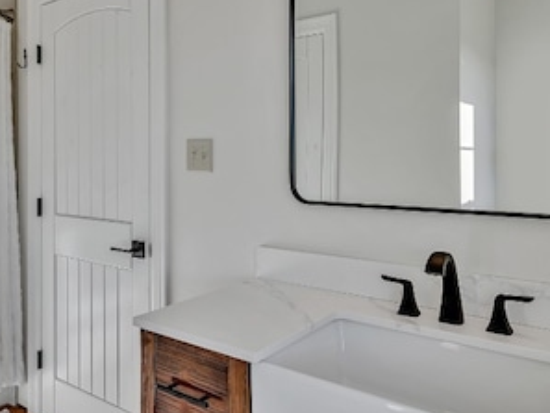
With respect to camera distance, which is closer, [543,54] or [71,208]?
[543,54]

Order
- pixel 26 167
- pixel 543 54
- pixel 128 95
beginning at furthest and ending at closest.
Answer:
pixel 26 167 > pixel 128 95 > pixel 543 54

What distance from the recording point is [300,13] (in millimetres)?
1623

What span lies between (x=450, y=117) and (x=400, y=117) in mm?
132

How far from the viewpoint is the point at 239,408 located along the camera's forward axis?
1220mm

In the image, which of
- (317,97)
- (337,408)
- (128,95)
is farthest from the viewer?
(128,95)

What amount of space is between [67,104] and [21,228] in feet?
2.43

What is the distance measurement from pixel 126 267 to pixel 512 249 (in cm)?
143

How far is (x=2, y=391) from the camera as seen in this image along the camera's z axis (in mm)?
2675

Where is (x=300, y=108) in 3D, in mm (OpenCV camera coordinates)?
(74, -314, 1651)

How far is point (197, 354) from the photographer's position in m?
1.29

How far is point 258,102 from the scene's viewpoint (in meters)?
1.75

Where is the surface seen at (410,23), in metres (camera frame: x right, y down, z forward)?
(0.37, -0.51, 1.46)

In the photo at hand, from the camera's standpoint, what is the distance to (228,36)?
1.79 metres

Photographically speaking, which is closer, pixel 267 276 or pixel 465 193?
pixel 465 193

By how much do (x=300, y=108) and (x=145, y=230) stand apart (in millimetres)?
847

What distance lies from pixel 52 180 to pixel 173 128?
2.78ft

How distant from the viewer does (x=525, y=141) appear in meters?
1.33

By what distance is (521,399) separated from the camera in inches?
49.0

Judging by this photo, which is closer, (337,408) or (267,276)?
(337,408)

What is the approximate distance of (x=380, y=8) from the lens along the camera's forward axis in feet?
4.91

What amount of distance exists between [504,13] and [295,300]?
921 millimetres

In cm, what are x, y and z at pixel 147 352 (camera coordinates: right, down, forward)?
(-35, 38, 139)
